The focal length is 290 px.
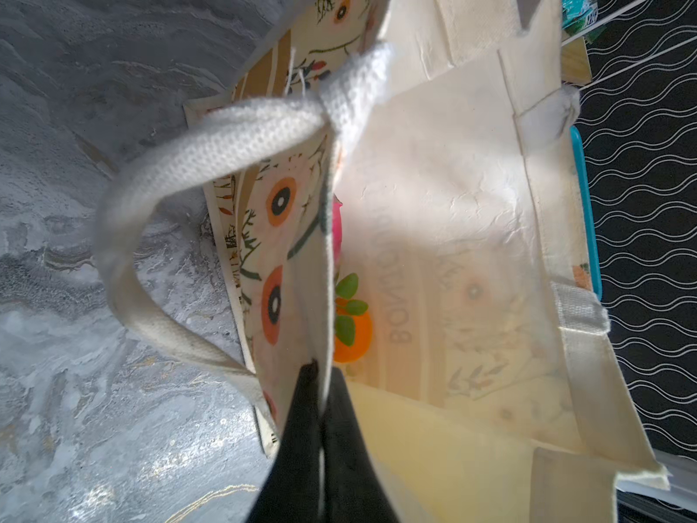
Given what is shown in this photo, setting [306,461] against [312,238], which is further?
[312,238]

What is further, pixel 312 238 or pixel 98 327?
pixel 98 327

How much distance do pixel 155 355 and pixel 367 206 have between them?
0.801ft

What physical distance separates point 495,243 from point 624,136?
0.60 meters

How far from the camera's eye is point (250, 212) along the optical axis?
6.25 inches

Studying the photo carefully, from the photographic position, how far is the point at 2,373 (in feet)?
0.67

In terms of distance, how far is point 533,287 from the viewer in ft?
0.88

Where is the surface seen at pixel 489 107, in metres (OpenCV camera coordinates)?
(0.103, -0.106, 0.218)

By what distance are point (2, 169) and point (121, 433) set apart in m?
0.23

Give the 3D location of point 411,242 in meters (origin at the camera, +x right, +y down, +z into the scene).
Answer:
(0.064, -0.019, 0.309)

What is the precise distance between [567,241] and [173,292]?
351 mm

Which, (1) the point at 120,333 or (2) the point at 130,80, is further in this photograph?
(2) the point at 130,80

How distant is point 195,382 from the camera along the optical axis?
282 millimetres

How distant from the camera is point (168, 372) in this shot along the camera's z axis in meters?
0.27

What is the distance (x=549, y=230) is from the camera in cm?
25.4

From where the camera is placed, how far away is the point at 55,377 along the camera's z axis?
0.730 feet

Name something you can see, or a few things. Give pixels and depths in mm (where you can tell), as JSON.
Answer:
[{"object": "grocery bag", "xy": [438, 204], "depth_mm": 288}, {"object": "white strap handle", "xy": [188, 154]}]

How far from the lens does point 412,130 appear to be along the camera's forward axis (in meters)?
0.25
